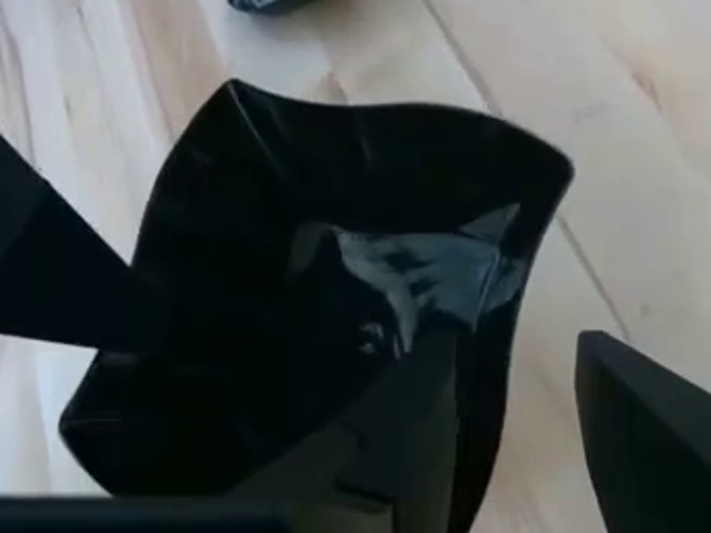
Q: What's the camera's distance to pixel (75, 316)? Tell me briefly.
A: Somewhere near 13.6 centimetres.
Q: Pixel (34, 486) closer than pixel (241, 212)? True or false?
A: False.
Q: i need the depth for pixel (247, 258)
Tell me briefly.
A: Estimated at 14.8 centimetres.
